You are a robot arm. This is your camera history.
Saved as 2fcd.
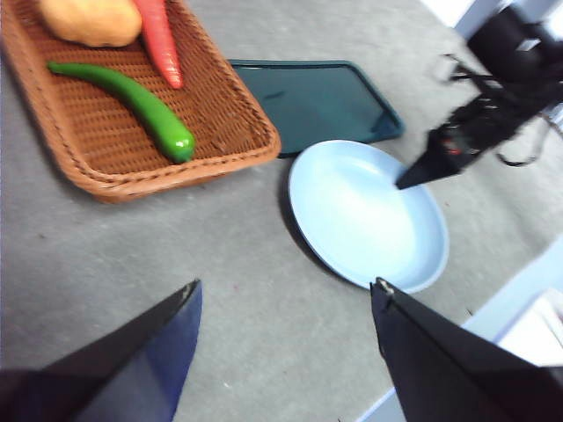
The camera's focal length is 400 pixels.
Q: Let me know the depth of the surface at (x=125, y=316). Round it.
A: 12 inches
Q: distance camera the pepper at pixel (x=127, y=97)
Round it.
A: 15 inches
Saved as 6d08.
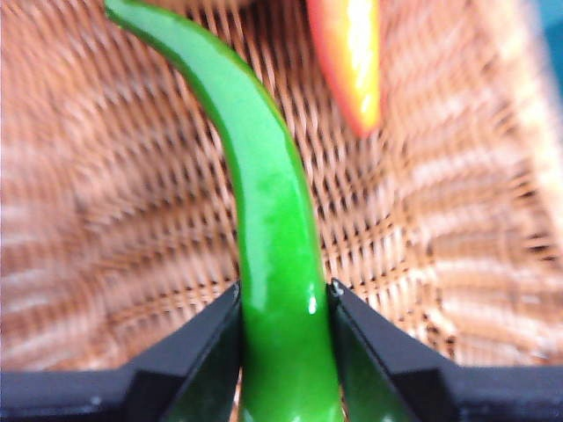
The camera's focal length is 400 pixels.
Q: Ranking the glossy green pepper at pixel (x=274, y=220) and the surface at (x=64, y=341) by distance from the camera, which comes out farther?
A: the surface at (x=64, y=341)
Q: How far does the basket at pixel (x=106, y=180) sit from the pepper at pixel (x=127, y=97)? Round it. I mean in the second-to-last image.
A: 5 inches
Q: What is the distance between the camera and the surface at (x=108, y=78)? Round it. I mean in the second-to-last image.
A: 15 inches
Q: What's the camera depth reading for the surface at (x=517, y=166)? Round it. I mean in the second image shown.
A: 5 inches
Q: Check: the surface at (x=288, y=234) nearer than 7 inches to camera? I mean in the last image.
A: yes
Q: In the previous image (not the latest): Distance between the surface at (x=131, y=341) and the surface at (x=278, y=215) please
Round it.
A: 13 inches
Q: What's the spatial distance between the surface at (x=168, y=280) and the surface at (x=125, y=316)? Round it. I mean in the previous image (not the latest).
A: 2 inches
